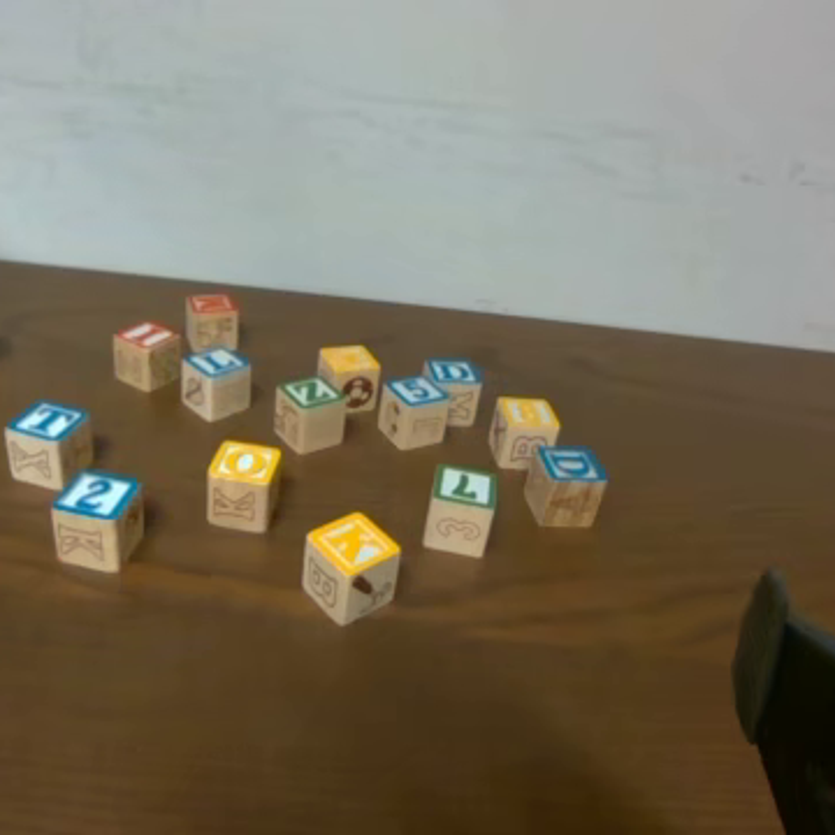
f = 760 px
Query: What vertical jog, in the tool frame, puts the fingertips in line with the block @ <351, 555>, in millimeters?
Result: 110 millimeters down
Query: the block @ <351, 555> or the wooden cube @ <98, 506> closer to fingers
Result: the block
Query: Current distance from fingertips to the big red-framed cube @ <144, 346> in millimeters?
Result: 381 millimeters
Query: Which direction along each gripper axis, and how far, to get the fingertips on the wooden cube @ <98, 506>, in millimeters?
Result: 109 millimeters left; 97 millimeters down; 202 millimeters forward
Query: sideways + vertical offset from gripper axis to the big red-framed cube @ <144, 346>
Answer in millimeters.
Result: 126 millimeters left; 78 millimeters down
